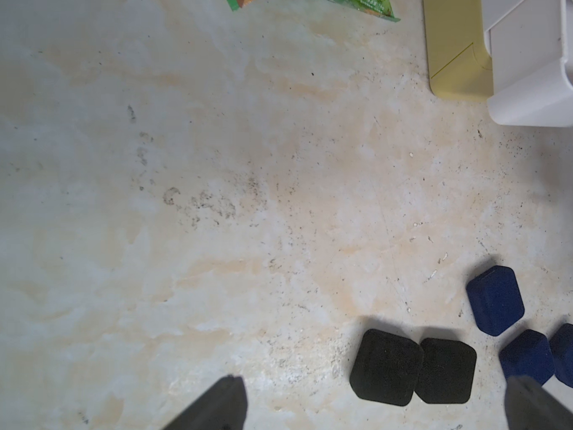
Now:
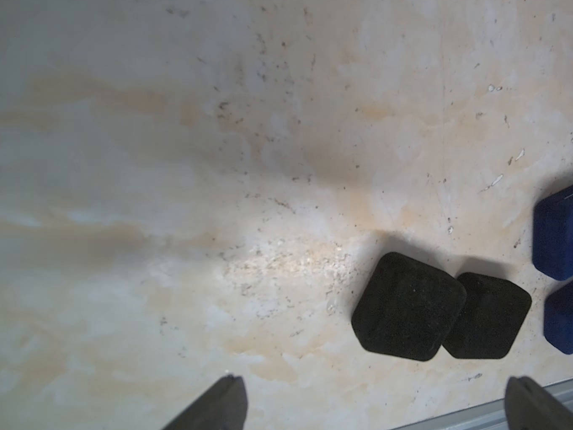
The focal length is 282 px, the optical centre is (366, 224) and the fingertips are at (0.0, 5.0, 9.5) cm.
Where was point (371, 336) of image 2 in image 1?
[362, 387]
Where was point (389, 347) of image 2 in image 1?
[375, 395]
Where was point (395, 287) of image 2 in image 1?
[373, 351]
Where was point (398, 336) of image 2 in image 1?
[380, 386]
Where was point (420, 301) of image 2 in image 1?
[390, 358]
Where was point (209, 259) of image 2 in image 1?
[262, 345]
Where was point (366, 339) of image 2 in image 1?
[359, 390]
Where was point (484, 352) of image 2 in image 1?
[448, 396]
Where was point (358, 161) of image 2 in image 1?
[343, 277]
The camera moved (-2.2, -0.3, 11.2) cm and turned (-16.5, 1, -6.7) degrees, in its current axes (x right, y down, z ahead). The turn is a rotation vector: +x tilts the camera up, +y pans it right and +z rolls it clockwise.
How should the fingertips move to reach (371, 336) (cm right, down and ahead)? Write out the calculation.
Same point in image 1: (362, 387)
Lens distortion: small, but non-square pixels can throw off triangulation
Estimated depth ≈ 15.6 cm
Right of the camera ≈ 0.3 cm
Down from the camera ≈ 5.8 cm
Offset = (right, down, depth) - fingertips = (0.3, 5.8, 15.6) - (0.0, 5.0, 9.5) = (0.3, 0.8, 6.1) cm
Between the fingers? no
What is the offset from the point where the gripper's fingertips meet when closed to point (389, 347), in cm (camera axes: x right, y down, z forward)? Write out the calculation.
Same point in image 1: (375, 395)
Lens distortion: small, but non-square pixels can throw off triangulation
Estimated depth ≈ 16.2 cm
Right of the camera ≈ 1.3 cm
Down from the camera ≈ 6.6 cm
Offset = (right, down, depth) - fingertips = (1.3, 6.6, 16.2) - (0.0, 5.0, 9.5) = (1.3, 1.6, 6.7) cm
Between the fingers? no
